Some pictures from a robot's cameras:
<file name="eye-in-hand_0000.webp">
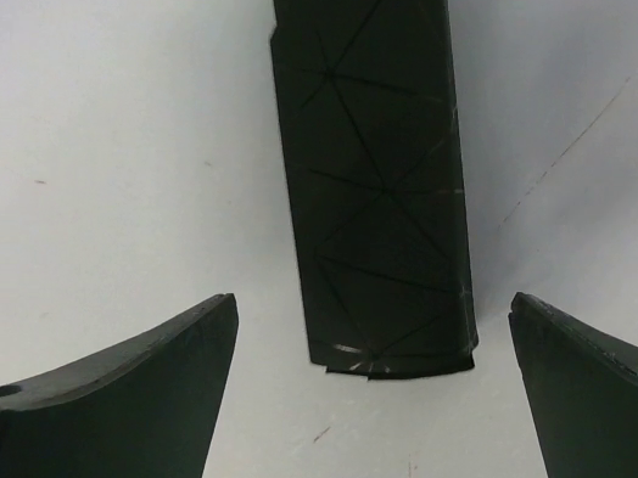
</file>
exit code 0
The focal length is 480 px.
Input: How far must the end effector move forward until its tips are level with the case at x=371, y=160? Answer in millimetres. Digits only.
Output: 32
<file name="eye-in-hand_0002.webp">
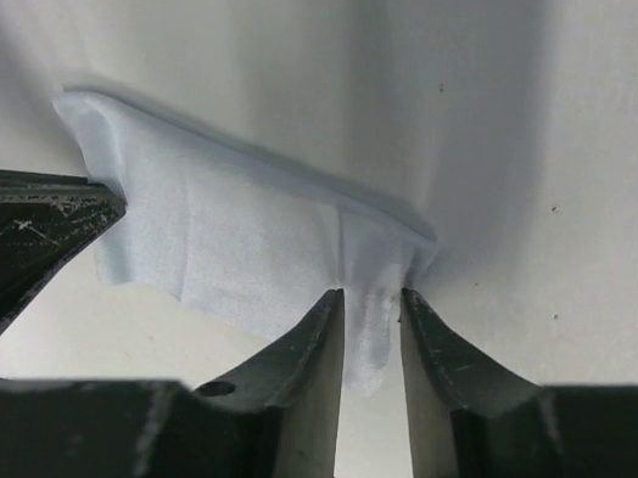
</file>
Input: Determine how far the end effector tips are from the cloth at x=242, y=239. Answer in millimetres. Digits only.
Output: 51
